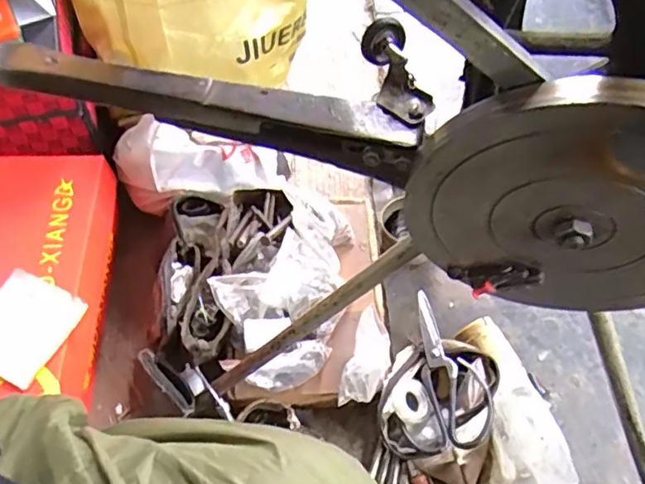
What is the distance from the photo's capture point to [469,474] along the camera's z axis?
24.85 inches

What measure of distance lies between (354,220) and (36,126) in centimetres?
39.8

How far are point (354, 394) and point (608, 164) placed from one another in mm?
417

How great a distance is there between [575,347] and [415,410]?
0.244m

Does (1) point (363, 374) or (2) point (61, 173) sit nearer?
(1) point (363, 374)

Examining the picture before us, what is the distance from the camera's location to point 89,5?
0.738 m

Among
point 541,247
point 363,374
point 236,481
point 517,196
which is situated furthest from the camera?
point 363,374

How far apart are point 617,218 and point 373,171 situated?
0.130m

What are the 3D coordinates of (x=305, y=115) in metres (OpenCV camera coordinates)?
(-0.009, -0.070, 0.330)

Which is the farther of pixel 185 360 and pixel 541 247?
pixel 185 360

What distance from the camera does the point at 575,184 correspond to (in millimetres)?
275

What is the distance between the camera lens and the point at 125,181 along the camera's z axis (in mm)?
786

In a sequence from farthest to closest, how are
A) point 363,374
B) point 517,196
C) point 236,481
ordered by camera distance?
1. point 363,374
2. point 517,196
3. point 236,481

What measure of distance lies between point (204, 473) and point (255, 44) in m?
0.576

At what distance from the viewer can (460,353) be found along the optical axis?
63.5 centimetres

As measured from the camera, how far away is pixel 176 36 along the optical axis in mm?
703

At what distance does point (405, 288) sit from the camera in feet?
2.509

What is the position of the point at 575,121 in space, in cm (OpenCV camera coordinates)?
(10.4, -5.0, 24.4)

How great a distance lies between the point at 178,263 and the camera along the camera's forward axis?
2.188 ft

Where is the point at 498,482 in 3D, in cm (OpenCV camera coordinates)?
(18.9, 25.8, 63.6)

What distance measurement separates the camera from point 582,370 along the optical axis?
712 mm

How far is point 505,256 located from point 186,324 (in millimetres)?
384

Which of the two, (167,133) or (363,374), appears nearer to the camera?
(363,374)
